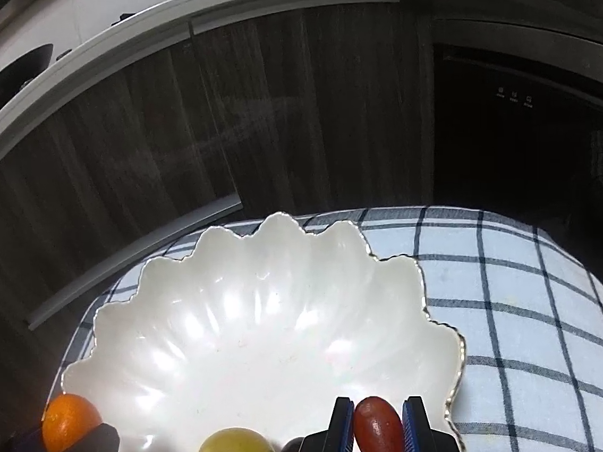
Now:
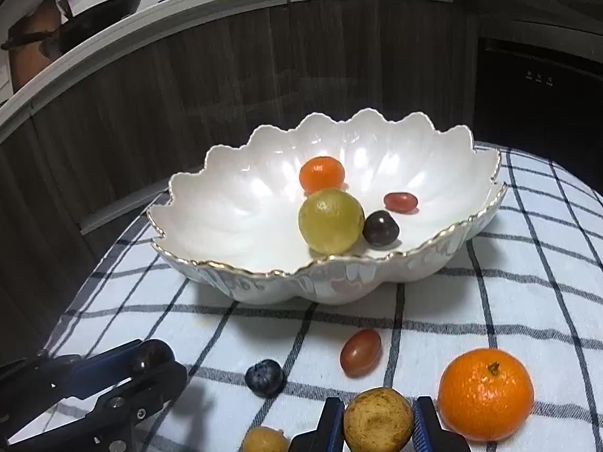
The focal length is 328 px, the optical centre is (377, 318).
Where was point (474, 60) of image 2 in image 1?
[430, 73]
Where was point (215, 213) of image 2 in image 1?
[121, 408]
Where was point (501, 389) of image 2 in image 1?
out of view
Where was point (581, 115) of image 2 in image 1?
[570, 149]
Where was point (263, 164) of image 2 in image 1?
[160, 318]
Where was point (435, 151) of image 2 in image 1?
[371, 295]
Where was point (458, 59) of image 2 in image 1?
[410, 74]
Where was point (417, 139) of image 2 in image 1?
[346, 271]
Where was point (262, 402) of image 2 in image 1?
out of view
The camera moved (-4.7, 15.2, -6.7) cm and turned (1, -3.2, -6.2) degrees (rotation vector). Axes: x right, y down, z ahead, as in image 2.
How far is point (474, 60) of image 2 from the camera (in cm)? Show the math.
Same point in image 1: (430, 73)
Lens distortion: too large to triangulate
Estimated depth ~ 54.5 cm
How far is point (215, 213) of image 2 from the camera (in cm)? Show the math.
Same point in image 1: (121, 408)
Lens distortion: too large to triangulate
Estimated depth ~ 27.0 cm
